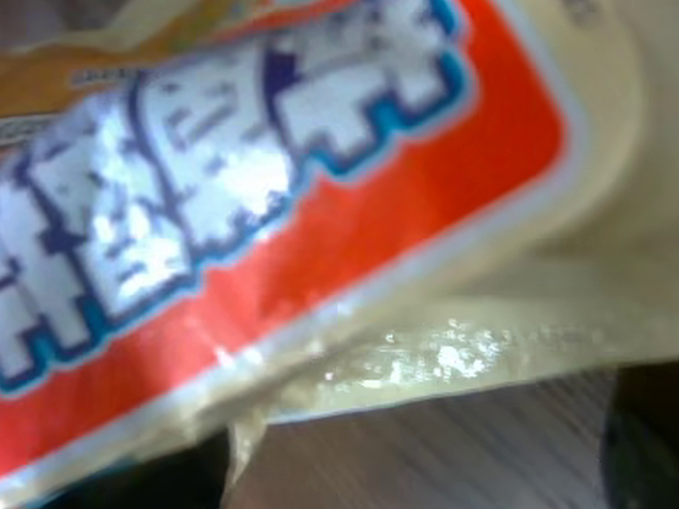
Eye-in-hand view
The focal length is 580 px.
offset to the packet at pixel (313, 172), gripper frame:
Left 0.009 m; up 0.053 m; back 0.023 m
